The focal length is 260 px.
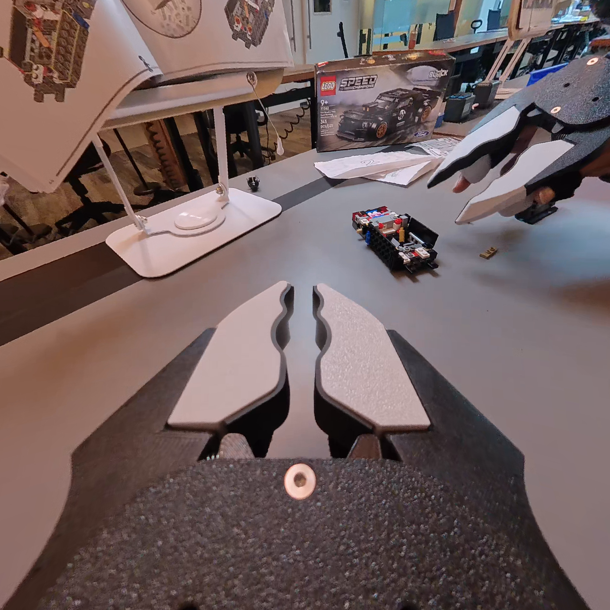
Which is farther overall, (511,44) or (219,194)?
(511,44)

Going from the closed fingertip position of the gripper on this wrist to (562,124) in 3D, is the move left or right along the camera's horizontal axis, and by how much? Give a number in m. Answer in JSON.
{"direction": "right", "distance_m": 0.217}

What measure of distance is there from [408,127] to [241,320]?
667mm

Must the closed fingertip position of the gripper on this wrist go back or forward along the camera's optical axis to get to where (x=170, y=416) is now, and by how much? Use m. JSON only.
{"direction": "back", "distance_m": 0.079}

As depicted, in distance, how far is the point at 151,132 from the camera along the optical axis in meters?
2.066

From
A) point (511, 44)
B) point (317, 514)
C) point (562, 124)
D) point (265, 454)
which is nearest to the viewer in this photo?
point (317, 514)

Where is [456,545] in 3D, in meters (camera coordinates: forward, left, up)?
(0.042, -0.025, -0.039)

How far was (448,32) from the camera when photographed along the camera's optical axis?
3391 mm

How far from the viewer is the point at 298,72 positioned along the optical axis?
163.0 cm

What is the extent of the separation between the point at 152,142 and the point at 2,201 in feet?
8.258

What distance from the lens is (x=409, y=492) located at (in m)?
0.048

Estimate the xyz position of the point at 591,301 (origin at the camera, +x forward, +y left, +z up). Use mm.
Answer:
(233, -261, 3)

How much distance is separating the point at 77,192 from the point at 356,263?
6.809 ft

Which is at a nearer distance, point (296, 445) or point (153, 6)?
point (296, 445)

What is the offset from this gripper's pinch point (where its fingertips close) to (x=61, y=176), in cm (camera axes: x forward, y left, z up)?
(5.5, 18.8, 9.0)

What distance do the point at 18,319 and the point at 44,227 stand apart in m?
2.483

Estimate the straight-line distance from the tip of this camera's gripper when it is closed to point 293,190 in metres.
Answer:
0.366

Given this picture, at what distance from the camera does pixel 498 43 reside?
9.669ft

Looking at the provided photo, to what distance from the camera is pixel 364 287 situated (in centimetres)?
26.9

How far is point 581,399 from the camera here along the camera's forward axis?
17.5cm

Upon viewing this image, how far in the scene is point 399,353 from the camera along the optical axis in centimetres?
8.4

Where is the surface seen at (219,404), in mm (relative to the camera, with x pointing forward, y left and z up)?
(67, 22, -26)

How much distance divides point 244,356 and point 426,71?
26.39 inches

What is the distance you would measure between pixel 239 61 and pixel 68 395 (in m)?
0.353

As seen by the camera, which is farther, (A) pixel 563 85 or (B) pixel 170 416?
(A) pixel 563 85

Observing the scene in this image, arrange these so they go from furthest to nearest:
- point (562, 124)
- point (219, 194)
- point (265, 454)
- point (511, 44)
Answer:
point (511, 44) > point (219, 194) > point (562, 124) > point (265, 454)

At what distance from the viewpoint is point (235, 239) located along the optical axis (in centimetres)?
35.4
